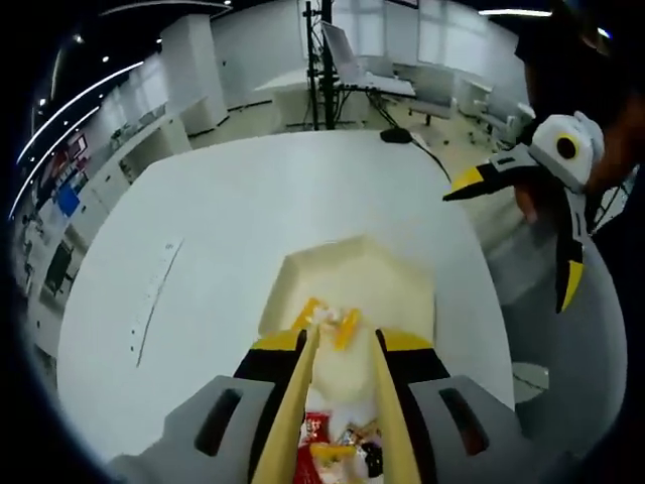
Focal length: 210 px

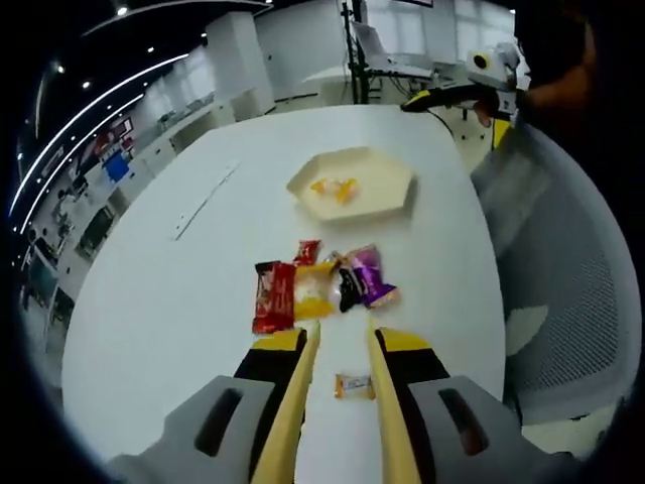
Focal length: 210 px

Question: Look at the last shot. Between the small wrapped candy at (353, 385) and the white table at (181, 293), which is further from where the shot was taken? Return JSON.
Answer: {"value": "white table"}

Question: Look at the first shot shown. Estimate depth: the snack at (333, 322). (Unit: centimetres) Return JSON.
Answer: {"value_cm": 23.7}

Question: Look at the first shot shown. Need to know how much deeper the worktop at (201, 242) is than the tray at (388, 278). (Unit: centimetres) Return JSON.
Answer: {"value_cm": 6.3}

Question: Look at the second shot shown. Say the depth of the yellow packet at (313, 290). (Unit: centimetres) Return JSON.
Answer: {"value_cm": 22.7}

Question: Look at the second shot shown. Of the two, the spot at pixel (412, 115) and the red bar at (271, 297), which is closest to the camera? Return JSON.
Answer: {"value": "red bar at (271, 297)"}

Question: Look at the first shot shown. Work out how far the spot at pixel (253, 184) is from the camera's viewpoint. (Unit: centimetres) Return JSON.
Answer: {"value_cm": 45.2}

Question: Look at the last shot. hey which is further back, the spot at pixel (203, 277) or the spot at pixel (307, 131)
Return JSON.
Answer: {"value": "spot at pixel (307, 131)"}

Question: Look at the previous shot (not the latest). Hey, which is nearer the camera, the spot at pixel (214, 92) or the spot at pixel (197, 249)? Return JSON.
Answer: {"value": "spot at pixel (197, 249)"}

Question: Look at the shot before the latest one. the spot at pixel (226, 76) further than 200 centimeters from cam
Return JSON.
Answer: {"value": true}

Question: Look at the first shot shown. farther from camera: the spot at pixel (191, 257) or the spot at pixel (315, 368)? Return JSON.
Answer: {"value": "spot at pixel (191, 257)"}

